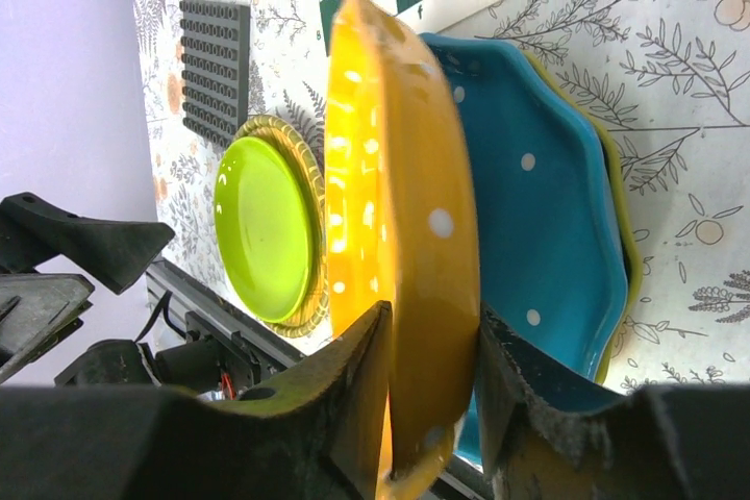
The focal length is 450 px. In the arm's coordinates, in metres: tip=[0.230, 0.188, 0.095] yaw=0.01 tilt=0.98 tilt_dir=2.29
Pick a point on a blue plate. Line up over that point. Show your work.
Blue plate: at (552, 259)
Going straight down, the gripper lands at: (516, 282)
Error right in the picture ≈ 0.015 m
Error up in the picture ≈ 0.012 m
Picture right, in the arm's axes = (cos(yaw), sin(yaw)) = (cos(0.01), sin(0.01)) = (1.000, 0.010)
Picture up, in the arm's axes = (-sin(yaw), cos(yaw)) = (-0.010, 1.000)
Move = error right × picture right + error up × picture up = 0.015 × (1.000, 0.010) + 0.012 × (-0.010, 1.000) = (0.015, 0.012) m
Target = tip + move = (0.230, 0.188) + (0.015, 0.012) = (0.245, 0.200) m
Length of the move = √(0.015² + 0.012²) = 0.019 m
Lined up to begin with (within 0.02 m)? 0.019 < 0.02, so yes
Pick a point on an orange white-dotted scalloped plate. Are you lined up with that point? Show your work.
Orange white-dotted scalloped plate: at (401, 213)
Going straight down, the gripper lands at: (516, 282)
Error right in the picture ≈ 0.011 m, after correcting for the viewing angle (in raw pixels, the point is left of the landing spot)
Error up in the picture ≈ 0.035 m
Picture right, in the arm's axes = (cos(yaw), sin(yaw)) = (cos(0.01), sin(0.01)) = (1.000, 0.010)
Picture up, in the arm's axes = (-sin(yaw), cos(yaw)) = (-0.010, 1.000)
Move = error right × picture right + error up × picture up = 0.011 × (1.000, 0.010) + 0.035 × (-0.010, 1.000) = (0.011, 0.035) m
Target = tip + move = (0.230, 0.188) + (0.011, 0.035) = (0.241, 0.223) m
Length of the move = √(0.011² + 0.035²) = 0.037 m
Lined up (within 0.02 m)? 0.037 ≥ 0.02, so no
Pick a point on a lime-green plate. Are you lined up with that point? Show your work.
Lime-green plate: at (260, 213)
Going straight down, the gripper lands at: (516, 282)
Error right in the picture ≈ -0.270 m
Error up in the picture ≈ 0.010 m
Picture right, in the arm's axes = (cos(yaw), sin(yaw)) = (cos(0.01), sin(0.01)) = (1.000, 0.010)
Picture up, in the arm's axes = (-sin(yaw), cos(yaw)) = (-0.010, 1.000)
Move = error right × picture right + error up × picture up = -0.270 × (1.000, 0.010) + 0.010 × (-0.010, 1.000) = (-0.270, 0.007) m
Target = tip + move = (0.230, 0.188) + (-0.270, 0.007) = (-0.040, 0.195) m
Length of the move = √((-0.270)² + 0.007²) = 0.270 m
Lined up (within 0.02 m)? 0.270 ≥ 0.02, so no
